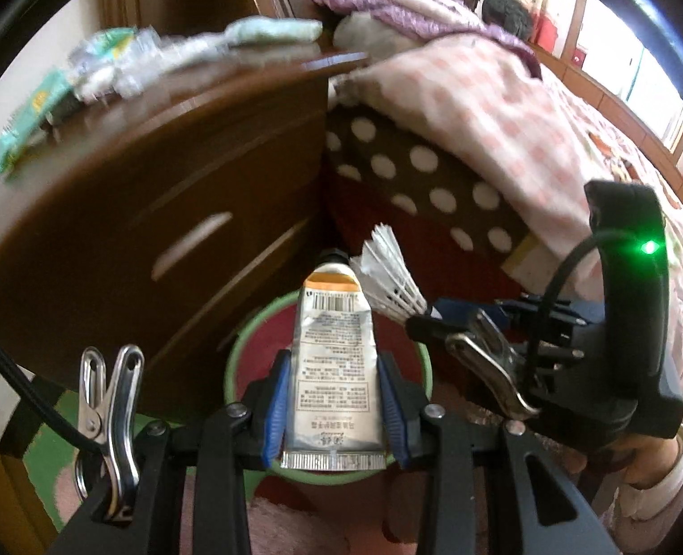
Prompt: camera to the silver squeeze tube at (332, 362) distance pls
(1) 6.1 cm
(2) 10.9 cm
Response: (2)

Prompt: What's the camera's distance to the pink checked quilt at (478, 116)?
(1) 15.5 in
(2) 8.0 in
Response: (2)

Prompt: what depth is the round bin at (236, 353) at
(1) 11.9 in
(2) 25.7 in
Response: (1)

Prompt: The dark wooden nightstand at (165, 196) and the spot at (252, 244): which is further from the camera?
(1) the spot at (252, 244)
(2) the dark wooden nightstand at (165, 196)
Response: (1)

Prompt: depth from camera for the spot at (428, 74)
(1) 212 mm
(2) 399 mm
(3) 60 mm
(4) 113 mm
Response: (1)

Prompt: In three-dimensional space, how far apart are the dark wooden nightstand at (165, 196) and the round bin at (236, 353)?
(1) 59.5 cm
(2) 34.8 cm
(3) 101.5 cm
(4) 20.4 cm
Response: (4)

